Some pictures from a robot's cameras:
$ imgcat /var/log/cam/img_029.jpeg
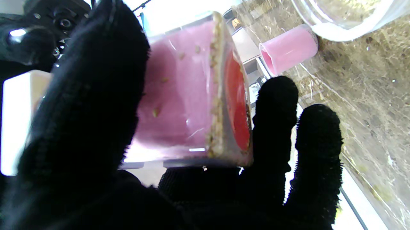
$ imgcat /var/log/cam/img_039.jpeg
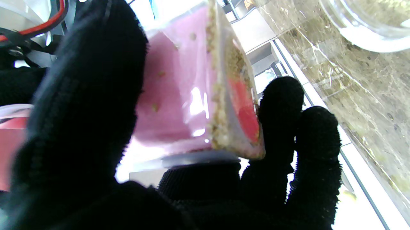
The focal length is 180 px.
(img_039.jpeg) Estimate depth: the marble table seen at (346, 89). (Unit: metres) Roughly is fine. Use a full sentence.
The depth of the marble table seen at (346, 89) is 0.33 m.
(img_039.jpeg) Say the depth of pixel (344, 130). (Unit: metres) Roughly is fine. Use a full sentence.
The range from the camera to pixel (344, 130) is 0.44 m.
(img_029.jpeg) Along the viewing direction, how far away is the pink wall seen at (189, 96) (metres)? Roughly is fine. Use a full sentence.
Relative to the camera, the pink wall seen at (189, 96) sits at a depth of 0.07 m.
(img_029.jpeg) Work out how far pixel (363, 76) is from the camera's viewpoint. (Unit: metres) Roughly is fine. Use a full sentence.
The camera is separated from pixel (363, 76) by 0.22 m.
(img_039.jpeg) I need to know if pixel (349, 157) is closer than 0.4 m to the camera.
Nope
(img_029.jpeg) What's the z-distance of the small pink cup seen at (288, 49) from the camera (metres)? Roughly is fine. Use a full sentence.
The small pink cup seen at (288, 49) is at a depth of 0.29 m.
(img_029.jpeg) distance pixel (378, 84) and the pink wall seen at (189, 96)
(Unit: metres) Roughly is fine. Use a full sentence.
The straight-line distance between pixel (378, 84) and the pink wall seen at (189, 96) is 0.25 m.
